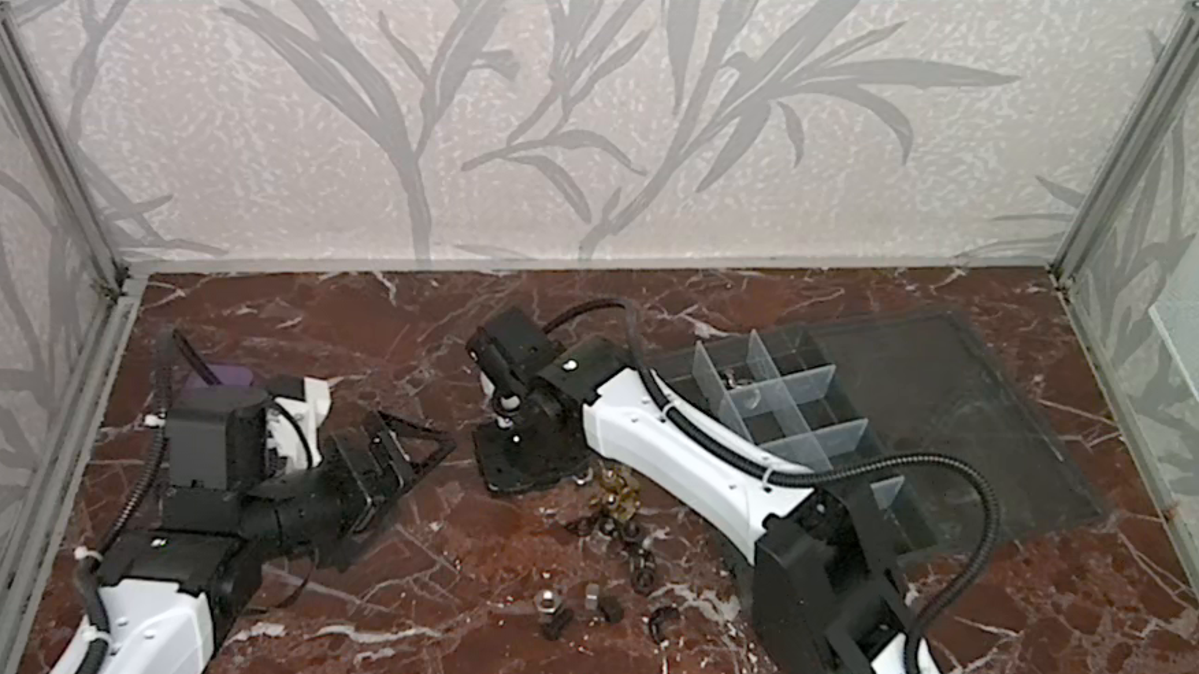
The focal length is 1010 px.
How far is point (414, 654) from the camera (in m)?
0.926
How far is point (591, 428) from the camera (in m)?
0.768
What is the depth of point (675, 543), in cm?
100.6
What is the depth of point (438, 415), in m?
1.103
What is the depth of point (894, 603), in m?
0.683
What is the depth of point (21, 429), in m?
1.093
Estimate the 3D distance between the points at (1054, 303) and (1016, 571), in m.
0.399
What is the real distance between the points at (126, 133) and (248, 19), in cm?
21.6
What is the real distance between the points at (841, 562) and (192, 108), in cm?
83.2
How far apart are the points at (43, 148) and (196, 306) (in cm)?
23.9
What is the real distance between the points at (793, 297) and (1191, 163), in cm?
43.4
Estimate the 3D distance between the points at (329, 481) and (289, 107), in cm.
53.3
